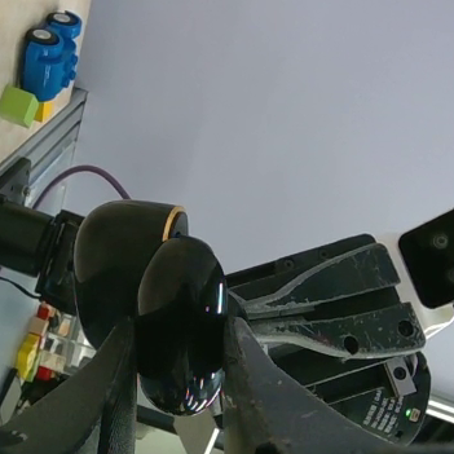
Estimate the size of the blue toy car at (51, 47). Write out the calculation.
Physical span ≈ 8.8 cm
Edge pixels: (44, 102), (56, 12)
Apparent span = √((56 − 44)² + (102 − 12)²) = 91 px
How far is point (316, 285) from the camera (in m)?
0.24
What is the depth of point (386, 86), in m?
0.70
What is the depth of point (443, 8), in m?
0.64
